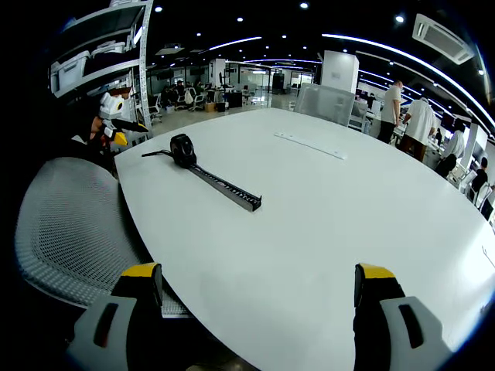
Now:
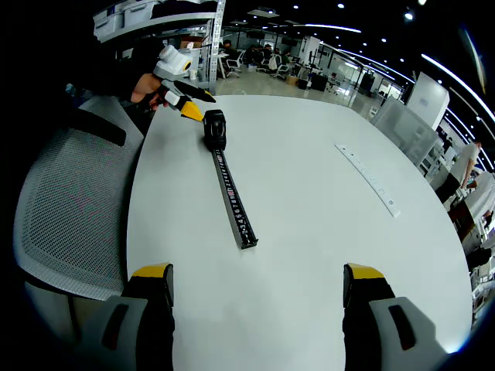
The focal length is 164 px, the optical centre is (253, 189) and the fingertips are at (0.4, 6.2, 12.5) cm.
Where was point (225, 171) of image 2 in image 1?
[207, 174]
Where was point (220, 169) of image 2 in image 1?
[203, 174]
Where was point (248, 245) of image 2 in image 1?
[256, 206]
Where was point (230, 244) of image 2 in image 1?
[240, 212]
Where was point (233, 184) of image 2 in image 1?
[220, 178]
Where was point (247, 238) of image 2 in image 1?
[253, 201]
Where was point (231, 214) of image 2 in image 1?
[231, 195]
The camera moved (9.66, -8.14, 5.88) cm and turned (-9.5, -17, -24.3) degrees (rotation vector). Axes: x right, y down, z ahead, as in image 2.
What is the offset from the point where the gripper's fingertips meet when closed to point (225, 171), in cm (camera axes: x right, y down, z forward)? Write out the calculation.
Same point in image 1: (207, 174)
Lens distortion: small
Corrected for the turn = (207, 174) rotated by (9.5, 17, 24.3) degrees = (271, 140)
Parallax in x = 271 − 225 = 46 px
Pixels from centre = 271 − 253 = 18 px
Depth = (focal length × move right − pixels from centre × move ahead) ÷ parallax = (164 × 9.66 − 18 × 5.88) ÷ 46 = (1584.24 − 105.84) ÷ 46 = 1478.4 ÷ 46 = 32.1 cm
Right of the camera ≈ -5.5 cm
Down from the camera ≈ -3.7 cm
Offset = (right, down, depth) − fingertips = (-5.5, -3.7, 32.1) − (0.4, 6.2, 12.5) = (-5.9, -9.9, 19.6) cm
Is that point where the fingertips would close? no
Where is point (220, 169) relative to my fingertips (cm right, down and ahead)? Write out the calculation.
Same point in image 1: (203, 174)
Lens distortion: small
Corrected for the turn = (203, 174) rotated by (9.5, 17, 24.3) degrees = (267, 138)
Parallax in x = 267 − 220 = 47 px
Pixels from centre = 267 − 253 = 14 px
Depth = (focal length × move right − pixels from centre × move ahead) ÷ parallax = (164 × 9.66 − 14 × 5.88) ÷ 47 = (1584.24 − 82.32) ÷ 47 = 1501.92 ÷ 47 = 32.0 cm
Right of the camera = (x − centre x) × depth ÷ focal length = (220 − 253) × 32.0 ÷ 164 = -6.4 cm
Down from the camera = (y − centre y) × depth ÷ focal length = (169 − 189) × 32.0 ÷ 164 = -3.9 cm
Offset = (right, down, depth) − fingertips = (-6.4, -3.9, 32.0) − (0.4, 6.2, 12.5) = (-6.8, -10.1, 19.5) cm
Is that point where the fingertips would close? no
